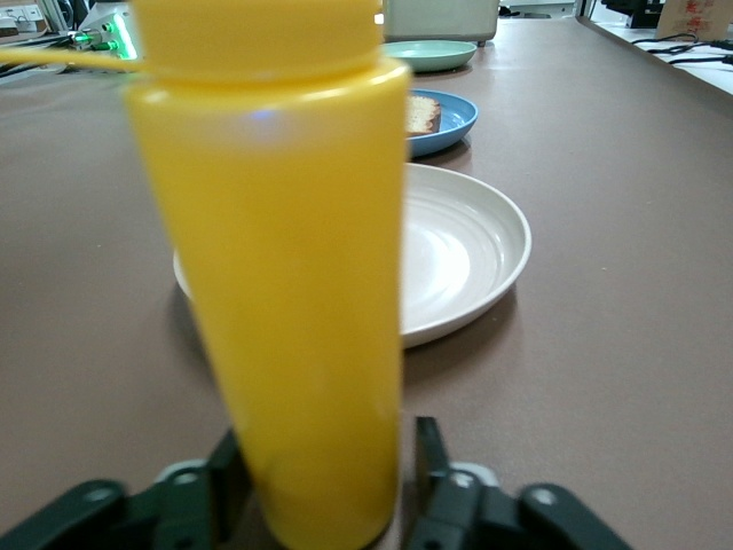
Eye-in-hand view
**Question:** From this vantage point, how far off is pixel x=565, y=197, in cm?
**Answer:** 33.6 centimeters

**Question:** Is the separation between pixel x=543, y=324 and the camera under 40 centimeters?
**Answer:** yes

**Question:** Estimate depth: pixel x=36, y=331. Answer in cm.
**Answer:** 23.1 centimeters

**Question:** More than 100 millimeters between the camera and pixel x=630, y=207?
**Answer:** yes

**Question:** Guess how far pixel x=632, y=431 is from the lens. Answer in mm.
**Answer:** 168 millimeters

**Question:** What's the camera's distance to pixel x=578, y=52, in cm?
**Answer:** 85.0 centimeters

